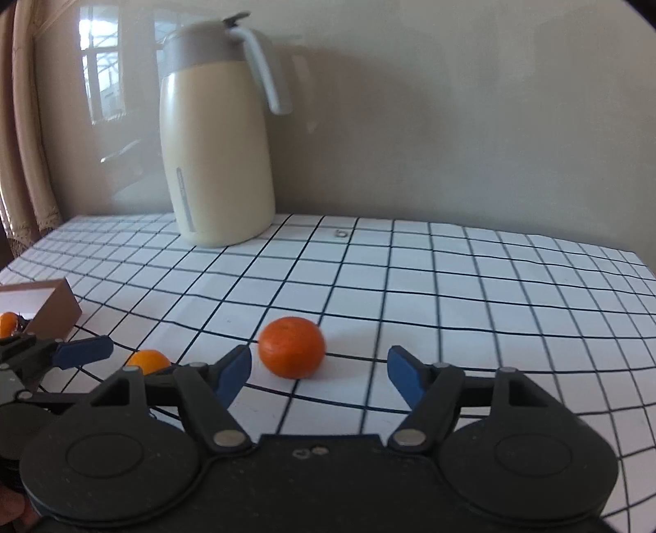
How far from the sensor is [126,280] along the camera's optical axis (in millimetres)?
314

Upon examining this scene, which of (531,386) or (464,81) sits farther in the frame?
(464,81)

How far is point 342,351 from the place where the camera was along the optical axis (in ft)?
0.720

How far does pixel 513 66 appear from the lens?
255 millimetres

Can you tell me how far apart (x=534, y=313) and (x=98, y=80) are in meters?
0.782

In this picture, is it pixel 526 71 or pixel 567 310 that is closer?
pixel 567 310

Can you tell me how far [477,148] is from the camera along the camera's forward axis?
332mm

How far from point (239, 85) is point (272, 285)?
0.729 feet

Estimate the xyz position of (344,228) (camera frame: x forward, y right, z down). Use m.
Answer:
(0.383, 0.028, -0.065)

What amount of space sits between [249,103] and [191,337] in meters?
0.253

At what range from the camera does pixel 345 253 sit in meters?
0.334

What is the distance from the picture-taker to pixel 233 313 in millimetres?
260

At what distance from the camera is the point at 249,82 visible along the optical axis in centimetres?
28.5

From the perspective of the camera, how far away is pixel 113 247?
390 mm

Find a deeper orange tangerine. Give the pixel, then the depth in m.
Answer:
(293, 346), 0.182 m

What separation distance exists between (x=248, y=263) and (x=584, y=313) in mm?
364

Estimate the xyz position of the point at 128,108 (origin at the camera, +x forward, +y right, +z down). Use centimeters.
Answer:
(40.9, -35.5, -31.1)

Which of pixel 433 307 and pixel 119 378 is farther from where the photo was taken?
pixel 433 307
